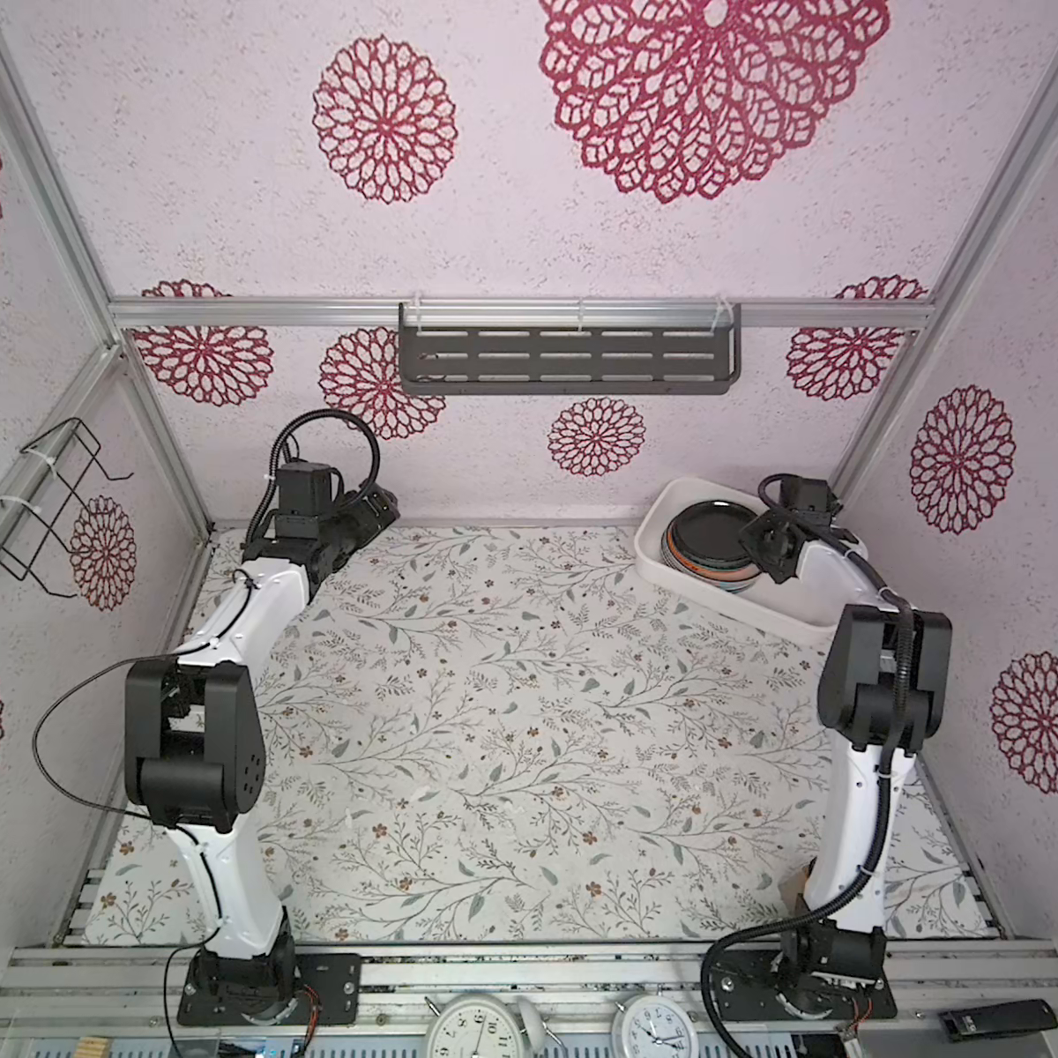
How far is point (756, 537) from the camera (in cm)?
100.1
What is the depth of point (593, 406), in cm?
110.9
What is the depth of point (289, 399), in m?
1.081
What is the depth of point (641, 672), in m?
1.042
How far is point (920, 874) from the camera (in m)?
0.843
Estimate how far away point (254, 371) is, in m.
1.046
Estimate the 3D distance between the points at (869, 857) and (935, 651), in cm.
21.1
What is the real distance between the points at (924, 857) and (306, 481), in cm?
91.4
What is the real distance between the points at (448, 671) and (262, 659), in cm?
46.5
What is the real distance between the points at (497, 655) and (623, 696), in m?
0.208
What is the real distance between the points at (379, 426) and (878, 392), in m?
0.829
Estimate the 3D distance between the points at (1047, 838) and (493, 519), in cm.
93.8
